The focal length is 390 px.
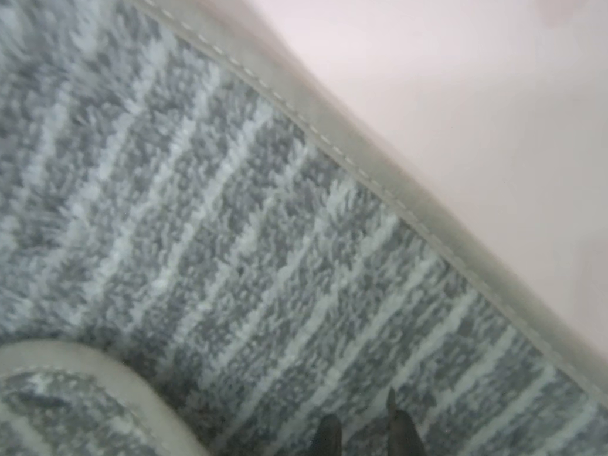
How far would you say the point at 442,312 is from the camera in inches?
3.96

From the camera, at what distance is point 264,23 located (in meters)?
0.092

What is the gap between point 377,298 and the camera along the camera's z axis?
0.331 ft

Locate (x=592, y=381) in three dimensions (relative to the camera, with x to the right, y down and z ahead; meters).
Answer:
(0.076, 0.038, 0.095)

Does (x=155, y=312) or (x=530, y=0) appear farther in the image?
(x=155, y=312)

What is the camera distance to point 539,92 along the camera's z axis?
8.2 centimetres

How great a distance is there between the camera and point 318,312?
0.101 m

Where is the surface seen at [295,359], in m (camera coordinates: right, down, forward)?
(-0.001, 0.031, 0.104)

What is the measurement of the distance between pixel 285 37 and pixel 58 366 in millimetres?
86

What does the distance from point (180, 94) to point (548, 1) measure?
83 millimetres

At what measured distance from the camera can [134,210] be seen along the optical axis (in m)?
0.093

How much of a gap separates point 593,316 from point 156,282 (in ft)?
0.346

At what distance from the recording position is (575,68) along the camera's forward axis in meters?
0.079

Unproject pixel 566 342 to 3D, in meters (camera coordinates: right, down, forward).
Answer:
(0.067, 0.027, 0.093)

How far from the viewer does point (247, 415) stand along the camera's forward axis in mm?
108

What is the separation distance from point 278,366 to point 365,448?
0.032 meters

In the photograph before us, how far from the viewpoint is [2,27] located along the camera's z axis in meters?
0.086

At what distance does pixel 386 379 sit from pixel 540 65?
0.082 m

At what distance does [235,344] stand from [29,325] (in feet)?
0.147
